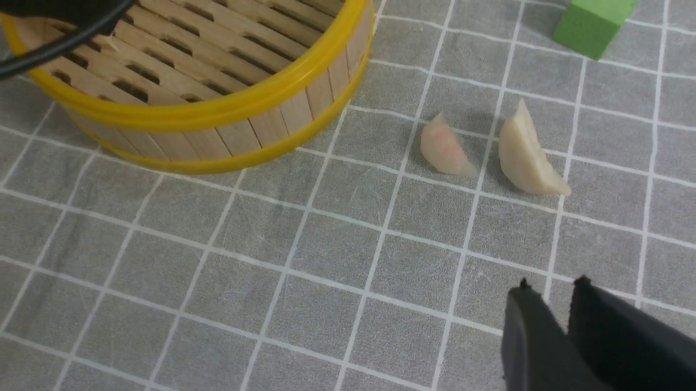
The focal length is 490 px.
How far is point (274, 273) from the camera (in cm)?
29.0
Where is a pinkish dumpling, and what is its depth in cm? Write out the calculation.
Location: (443, 152)
Endpoints: (427, 125), (457, 174)
Size in pixels = √((457 − 427)² + (174 − 125)²) = 57 px
Physical size ≈ 3.6 cm
Distance = focal length × physical size ÷ size in pixels = 490 × 3.6 ÷ 57 = 30.9 cm
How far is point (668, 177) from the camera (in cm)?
30.4
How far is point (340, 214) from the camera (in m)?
0.30
